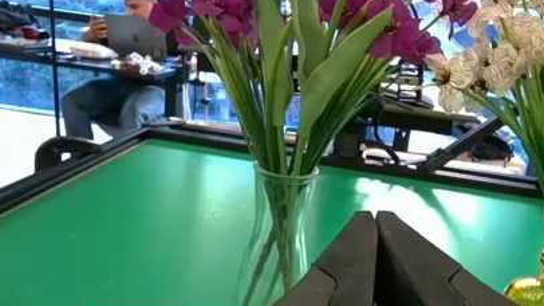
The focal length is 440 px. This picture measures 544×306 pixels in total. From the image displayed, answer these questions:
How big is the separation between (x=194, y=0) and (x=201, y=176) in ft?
1.514

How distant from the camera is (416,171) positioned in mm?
798

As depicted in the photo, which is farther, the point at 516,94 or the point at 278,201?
the point at 278,201

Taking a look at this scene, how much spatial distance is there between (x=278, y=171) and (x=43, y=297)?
9.54 inches

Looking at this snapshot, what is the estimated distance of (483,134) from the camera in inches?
31.10

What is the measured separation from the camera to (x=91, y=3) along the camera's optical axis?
12.833 ft

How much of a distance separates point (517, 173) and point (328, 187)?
43.4 cm

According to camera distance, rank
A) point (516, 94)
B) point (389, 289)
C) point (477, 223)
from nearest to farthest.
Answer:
point (389, 289) → point (516, 94) → point (477, 223)

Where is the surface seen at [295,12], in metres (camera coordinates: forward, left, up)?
(0.247, -0.014, 0.080)

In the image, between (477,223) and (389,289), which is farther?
(477,223)

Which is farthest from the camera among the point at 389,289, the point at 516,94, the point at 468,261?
the point at 468,261

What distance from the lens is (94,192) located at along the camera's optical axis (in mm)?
616

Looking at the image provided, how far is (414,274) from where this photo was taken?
0.069 metres

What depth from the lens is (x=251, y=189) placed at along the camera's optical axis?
674 millimetres

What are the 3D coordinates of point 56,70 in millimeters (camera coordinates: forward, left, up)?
(2395, 1084, 422)

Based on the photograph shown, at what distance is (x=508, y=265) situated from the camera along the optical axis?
0.506 meters

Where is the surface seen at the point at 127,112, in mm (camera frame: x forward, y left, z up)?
(2661, 818, 237)

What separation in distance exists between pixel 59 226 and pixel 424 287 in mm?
525

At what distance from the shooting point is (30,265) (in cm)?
44.4

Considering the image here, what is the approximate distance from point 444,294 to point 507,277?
1.655ft

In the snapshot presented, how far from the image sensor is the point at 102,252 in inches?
18.60

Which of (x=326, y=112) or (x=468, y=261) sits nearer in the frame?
(x=326, y=112)

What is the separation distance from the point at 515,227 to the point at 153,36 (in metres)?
2.325
